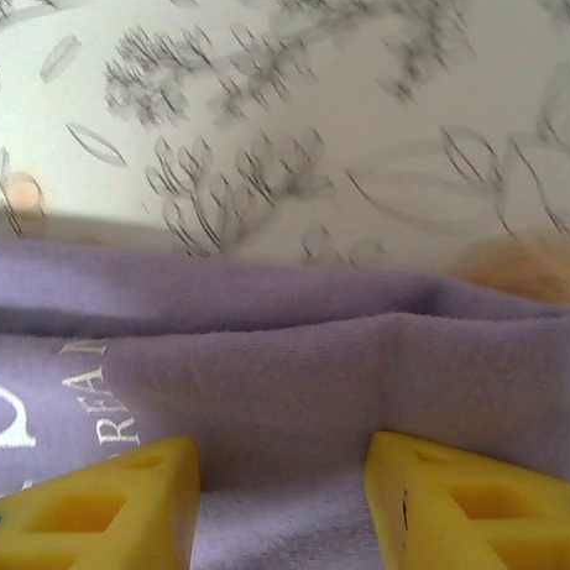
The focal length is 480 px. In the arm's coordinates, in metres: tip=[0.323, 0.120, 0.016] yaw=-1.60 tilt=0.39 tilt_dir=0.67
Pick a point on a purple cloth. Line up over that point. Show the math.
Purple cloth: at (281, 365)
Where the gripper would land: (289, 456)
Offset right in the picture: about -0.001 m
Offset up in the picture: about 0.020 m
Picture right, in the arm's axes = (cos(yaw), sin(yaw)) = (cos(-1.60), sin(-1.60)) = (-0.029, -1.000)
Picture up, in the arm's axes = (-sin(yaw), cos(yaw)) = (1.000, -0.029)
Move = offset right * picture right + offset up * picture up = -0.001 * (-0.029, -1.000) + 0.020 * (1.000, -0.029) = (0.020, 0.000) m
Goal = tip + move = (0.323, 0.120) + (0.020, 0.000) = (0.343, 0.120) m
Length of the move = sqrt(0.020^2 + 0.000^2) = 0.02000 m
Lined up before the move (within 0.02 m)? 0.02000 >= 0.02, so no
